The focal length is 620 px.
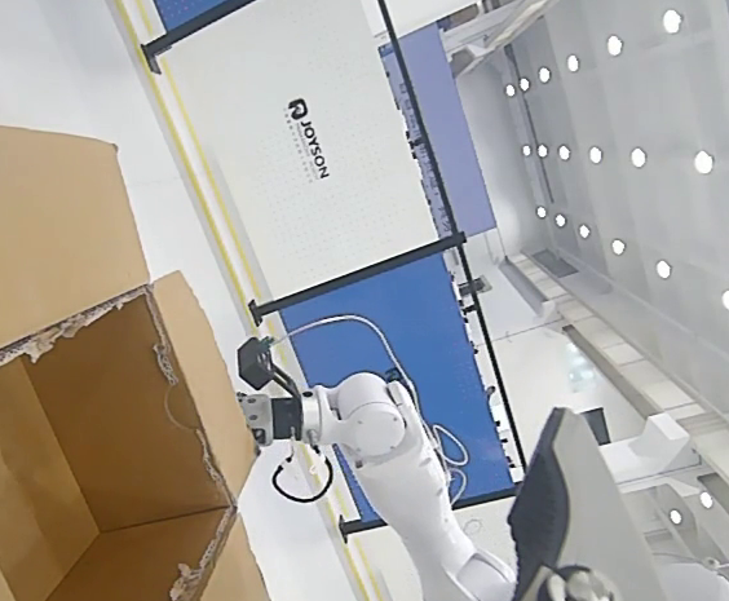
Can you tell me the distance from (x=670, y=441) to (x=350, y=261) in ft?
17.052

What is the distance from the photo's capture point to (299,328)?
10.495 feet

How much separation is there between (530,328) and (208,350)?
301.13 inches

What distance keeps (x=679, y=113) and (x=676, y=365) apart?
2.744 meters

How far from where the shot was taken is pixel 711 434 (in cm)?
710.4

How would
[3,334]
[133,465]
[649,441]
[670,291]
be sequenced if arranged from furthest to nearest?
[670,291]
[649,441]
[133,465]
[3,334]

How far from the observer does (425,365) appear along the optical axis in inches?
128.91

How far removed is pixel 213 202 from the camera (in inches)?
120.52

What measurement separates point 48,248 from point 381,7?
110.72 inches

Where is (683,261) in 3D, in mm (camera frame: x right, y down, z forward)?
(3500, -401, 7606)

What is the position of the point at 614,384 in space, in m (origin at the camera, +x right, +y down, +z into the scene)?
(2.935, 1.009, 7.814)

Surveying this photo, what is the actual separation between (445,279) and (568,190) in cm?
600.4

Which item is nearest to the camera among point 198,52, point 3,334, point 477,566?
point 3,334

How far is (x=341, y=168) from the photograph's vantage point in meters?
2.985

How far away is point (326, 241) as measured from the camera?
3.071m

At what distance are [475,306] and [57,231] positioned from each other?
2908 mm

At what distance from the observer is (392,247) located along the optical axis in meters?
3.063

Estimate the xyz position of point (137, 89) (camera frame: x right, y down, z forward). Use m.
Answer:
(-0.983, -0.926, 2.712)

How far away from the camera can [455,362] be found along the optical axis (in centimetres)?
326.6

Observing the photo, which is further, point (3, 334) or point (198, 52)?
point (198, 52)

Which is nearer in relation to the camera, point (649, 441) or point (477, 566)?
point (477, 566)

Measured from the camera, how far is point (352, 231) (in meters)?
3.050

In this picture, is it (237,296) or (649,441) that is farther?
(649,441)
